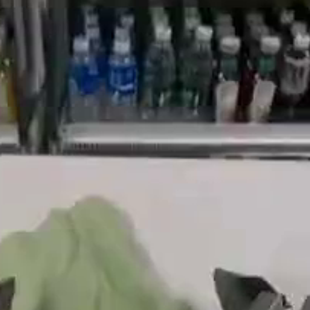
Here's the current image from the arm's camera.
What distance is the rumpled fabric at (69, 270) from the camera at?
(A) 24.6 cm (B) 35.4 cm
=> (A) 24.6 cm
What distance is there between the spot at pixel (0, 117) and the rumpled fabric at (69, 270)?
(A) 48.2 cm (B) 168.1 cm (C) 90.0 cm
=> (C) 90.0 cm
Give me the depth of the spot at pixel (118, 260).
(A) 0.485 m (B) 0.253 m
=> (B) 0.253 m
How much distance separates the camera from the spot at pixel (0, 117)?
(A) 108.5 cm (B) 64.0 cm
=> (A) 108.5 cm
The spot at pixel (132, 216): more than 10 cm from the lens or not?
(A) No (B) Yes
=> (B) Yes
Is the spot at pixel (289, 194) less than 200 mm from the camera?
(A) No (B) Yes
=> (A) No
